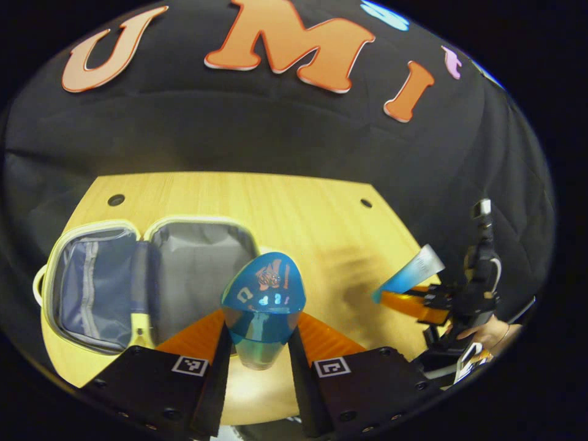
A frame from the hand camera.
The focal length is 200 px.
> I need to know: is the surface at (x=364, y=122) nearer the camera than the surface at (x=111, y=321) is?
no
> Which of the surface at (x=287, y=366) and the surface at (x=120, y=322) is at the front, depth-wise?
Pretty sure it's the surface at (x=120, y=322).
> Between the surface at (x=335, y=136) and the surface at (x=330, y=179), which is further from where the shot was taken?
The surface at (x=330, y=179).
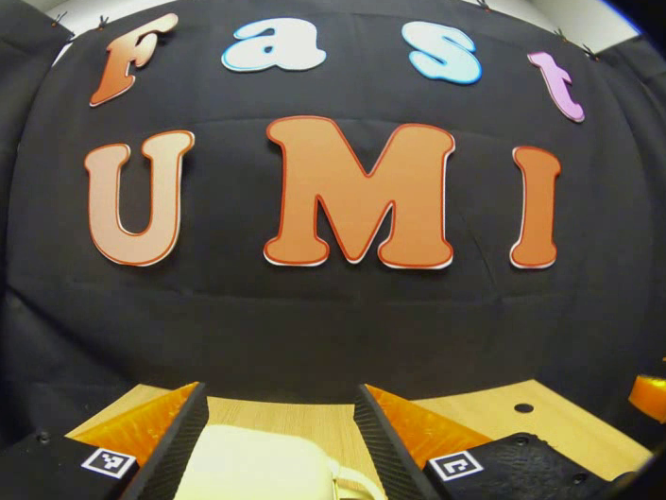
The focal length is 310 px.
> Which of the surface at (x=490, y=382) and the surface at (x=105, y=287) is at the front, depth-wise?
Pretty sure it's the surface at (x=105, y=287).
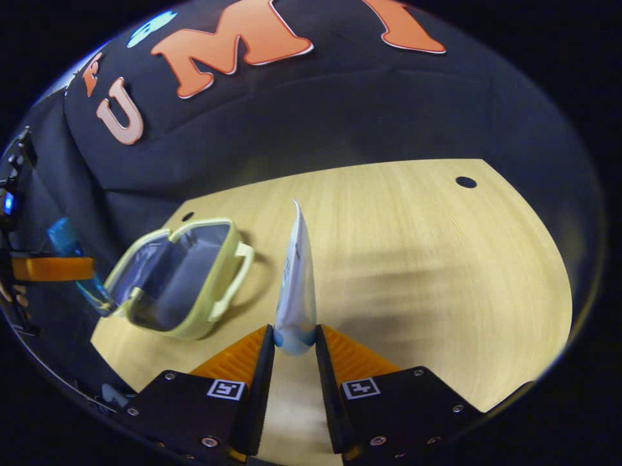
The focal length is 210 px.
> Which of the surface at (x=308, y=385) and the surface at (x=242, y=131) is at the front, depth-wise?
Pretty sure it's the surface at (x=308, y=385).
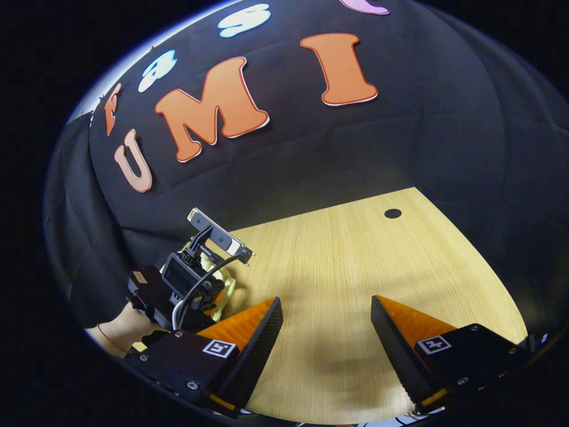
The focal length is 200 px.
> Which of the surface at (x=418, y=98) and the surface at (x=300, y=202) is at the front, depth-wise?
Pretty sure it's the surface at (x=418, y=98).
